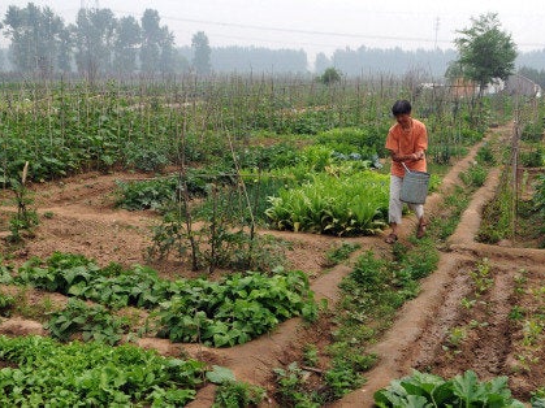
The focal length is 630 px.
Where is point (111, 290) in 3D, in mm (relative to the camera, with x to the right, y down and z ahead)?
(-1308, 701, 5092)

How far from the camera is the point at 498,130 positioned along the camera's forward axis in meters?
21.6

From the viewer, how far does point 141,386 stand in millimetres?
3672

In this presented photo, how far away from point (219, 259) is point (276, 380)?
203 centimetres

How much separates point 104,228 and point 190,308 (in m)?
3.13

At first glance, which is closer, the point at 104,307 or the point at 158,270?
the point at 104,307

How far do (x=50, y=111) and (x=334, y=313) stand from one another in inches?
288

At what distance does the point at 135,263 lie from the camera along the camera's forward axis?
613 centimetres

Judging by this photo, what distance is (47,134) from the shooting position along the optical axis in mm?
10442

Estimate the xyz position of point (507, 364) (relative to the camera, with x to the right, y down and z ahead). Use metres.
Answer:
(1.66, 1.14, 4.48)

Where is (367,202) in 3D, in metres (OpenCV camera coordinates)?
(1.17, -0.02, 7.79)

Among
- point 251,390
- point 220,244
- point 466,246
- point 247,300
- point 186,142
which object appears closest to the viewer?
point 251,390

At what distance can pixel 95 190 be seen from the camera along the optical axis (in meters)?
9.60

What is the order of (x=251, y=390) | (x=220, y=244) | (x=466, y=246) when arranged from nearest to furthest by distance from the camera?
(x=251, y=390) < (x=220, y=244) < (x=466, y=246)

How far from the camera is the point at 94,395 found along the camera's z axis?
3.51 metres

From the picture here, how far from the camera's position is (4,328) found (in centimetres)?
453

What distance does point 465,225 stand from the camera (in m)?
8.19

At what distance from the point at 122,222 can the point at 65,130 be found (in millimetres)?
3690

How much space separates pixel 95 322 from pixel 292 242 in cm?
313

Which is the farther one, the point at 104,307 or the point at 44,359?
the point at 104,307

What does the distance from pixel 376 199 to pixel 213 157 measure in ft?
15.5

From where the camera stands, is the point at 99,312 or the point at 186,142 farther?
the point at 186,142

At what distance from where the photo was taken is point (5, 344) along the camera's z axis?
159 inches
